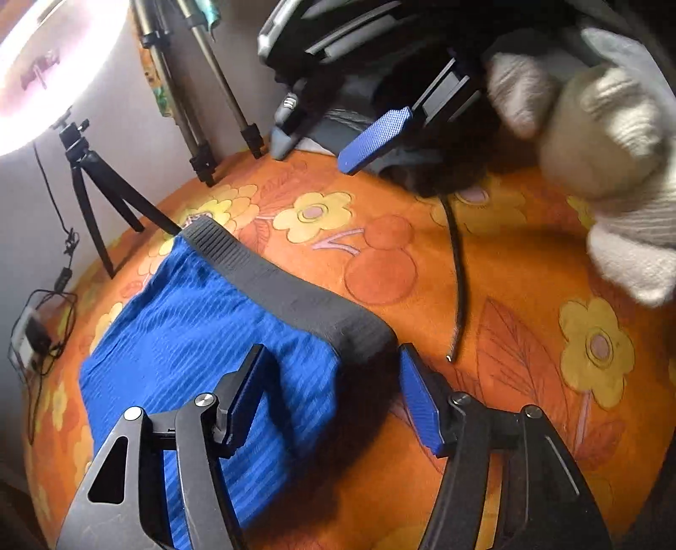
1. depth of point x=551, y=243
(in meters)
0.143 meters
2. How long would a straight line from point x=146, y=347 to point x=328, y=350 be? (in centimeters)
15.0 centimeters
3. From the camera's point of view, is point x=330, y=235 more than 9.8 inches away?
Nope
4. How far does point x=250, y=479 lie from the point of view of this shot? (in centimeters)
8.8 centimeters
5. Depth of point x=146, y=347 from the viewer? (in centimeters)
15.5 centimeters
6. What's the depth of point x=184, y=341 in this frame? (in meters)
0.144 meters
